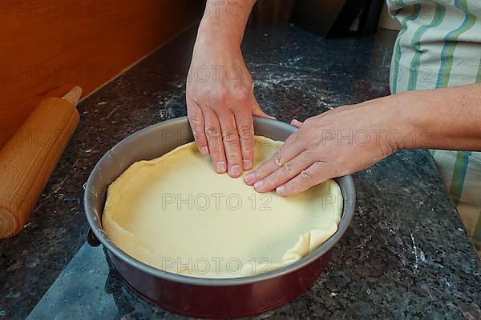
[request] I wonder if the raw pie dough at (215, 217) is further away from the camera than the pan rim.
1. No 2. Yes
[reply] 2
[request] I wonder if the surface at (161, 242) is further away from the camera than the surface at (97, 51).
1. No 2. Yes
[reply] 1
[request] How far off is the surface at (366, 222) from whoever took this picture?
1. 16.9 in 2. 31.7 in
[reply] 2
